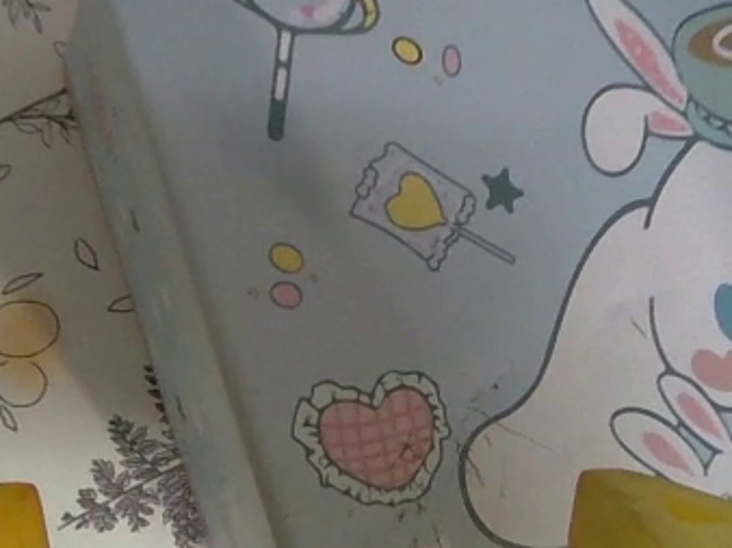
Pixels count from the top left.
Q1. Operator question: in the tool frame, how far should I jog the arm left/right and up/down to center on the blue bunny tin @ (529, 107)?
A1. right by 30 millimeters; up by 35 millimeters

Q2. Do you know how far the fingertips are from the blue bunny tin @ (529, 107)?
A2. ~60 millimeters

